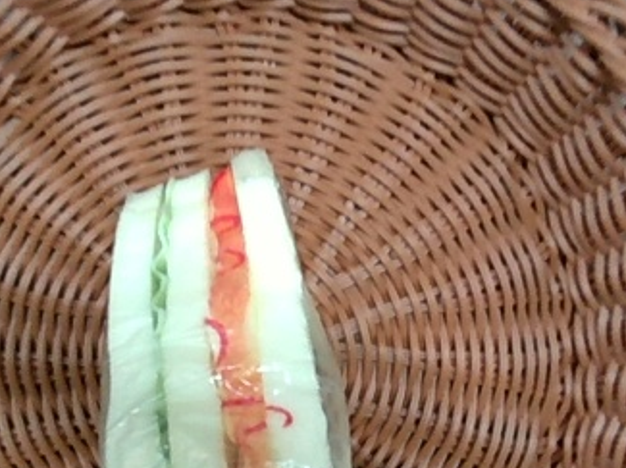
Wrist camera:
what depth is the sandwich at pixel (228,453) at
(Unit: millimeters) 149 mm
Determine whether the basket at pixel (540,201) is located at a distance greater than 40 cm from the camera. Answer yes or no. No
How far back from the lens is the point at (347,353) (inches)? 9.4 in
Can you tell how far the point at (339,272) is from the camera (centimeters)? 24.0 cm
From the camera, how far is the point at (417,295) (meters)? 0.239 m
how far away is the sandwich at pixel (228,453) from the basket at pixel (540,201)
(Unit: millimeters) 141 mm
